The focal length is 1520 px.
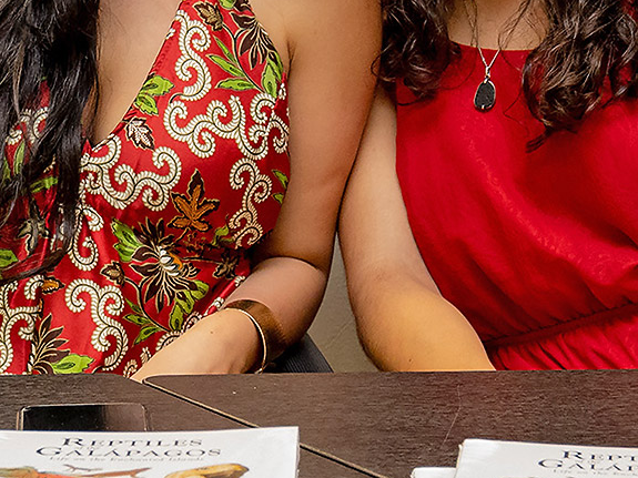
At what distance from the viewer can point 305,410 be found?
1.27m

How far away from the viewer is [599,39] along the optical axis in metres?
1.83

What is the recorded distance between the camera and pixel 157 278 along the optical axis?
1833 mm

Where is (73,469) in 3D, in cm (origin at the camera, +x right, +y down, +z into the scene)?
(-16, 15, 101)

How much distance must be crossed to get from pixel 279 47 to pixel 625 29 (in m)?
0.41

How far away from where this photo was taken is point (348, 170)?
1.96 m

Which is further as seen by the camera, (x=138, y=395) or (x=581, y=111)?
(x=581, y=111)

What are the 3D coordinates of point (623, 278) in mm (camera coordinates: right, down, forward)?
(360, 45, 1906)

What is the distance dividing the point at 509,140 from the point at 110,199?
499mm

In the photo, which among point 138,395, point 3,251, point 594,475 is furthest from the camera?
point 3,251

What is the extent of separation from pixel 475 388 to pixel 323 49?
2.20ft

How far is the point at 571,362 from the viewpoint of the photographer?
194 cm

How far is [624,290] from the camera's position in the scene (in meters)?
1.91

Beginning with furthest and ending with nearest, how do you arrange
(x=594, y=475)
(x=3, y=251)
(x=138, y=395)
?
(x=3, y=251)
(x=138, y=395)
(x=594, y=475)

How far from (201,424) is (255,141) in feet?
2.17

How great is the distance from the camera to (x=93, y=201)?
1780 mm

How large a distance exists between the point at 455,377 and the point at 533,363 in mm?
614

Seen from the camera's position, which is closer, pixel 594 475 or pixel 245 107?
pixel 594 475

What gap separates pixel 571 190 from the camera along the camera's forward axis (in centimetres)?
191

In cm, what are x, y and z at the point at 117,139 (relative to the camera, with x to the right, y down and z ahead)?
(-24, -12, 178)

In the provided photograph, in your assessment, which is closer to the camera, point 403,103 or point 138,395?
point 138,395

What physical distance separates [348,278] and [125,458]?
939 millimetres

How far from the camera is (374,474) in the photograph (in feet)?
3.72
